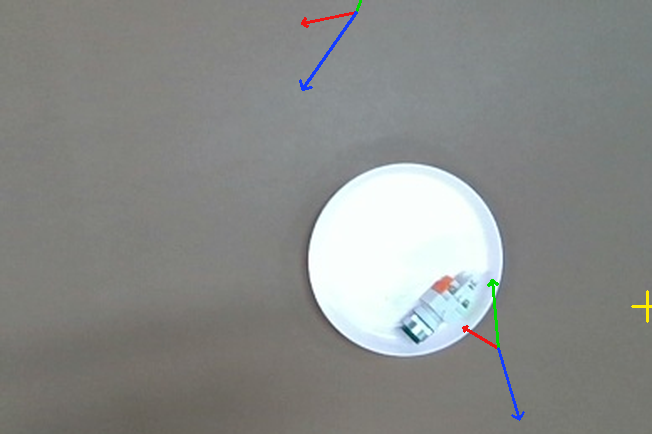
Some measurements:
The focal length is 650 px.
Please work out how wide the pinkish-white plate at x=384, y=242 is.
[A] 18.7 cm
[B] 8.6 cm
A
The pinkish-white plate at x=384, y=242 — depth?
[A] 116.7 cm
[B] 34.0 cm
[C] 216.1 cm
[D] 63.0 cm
D
